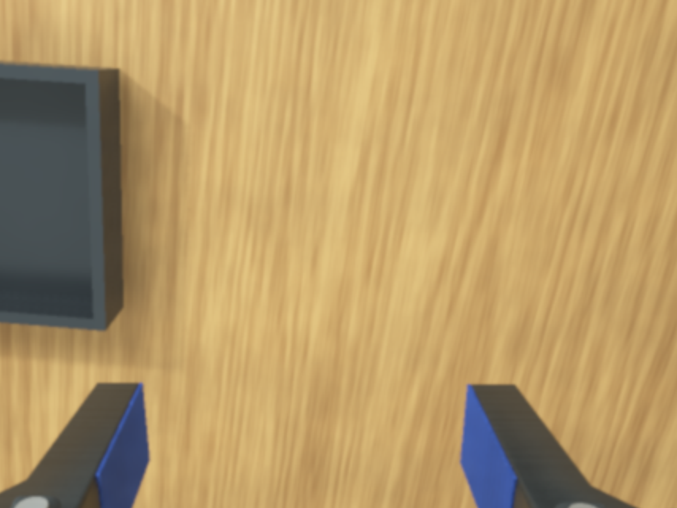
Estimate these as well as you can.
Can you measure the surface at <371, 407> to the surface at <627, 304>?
16.8 centimetres
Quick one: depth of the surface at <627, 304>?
41.5 centimetres
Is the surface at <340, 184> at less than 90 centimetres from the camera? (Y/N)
Y
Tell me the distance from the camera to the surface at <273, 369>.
42.1 centimetres
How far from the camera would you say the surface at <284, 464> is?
44.2 centimetres
